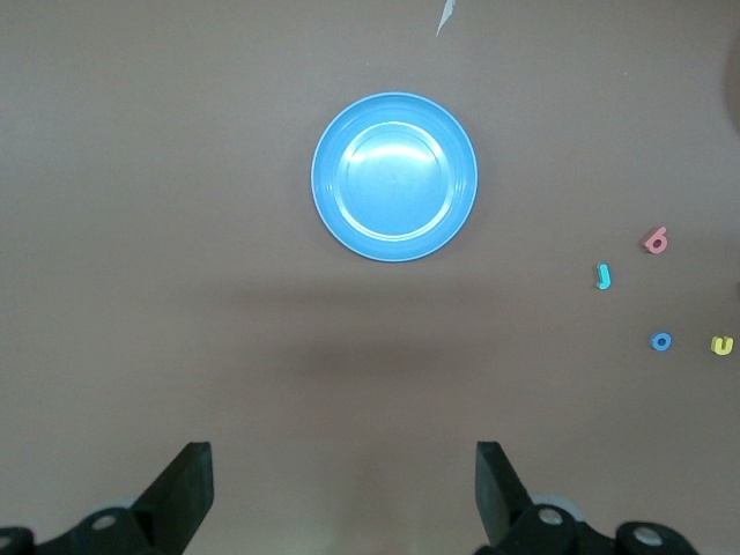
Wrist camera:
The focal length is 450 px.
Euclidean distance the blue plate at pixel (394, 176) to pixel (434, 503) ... 46.3 cm
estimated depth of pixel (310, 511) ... 64.5 cm
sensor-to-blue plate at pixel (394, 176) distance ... 55.0 cm
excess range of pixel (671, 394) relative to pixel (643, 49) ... 8.9 cm
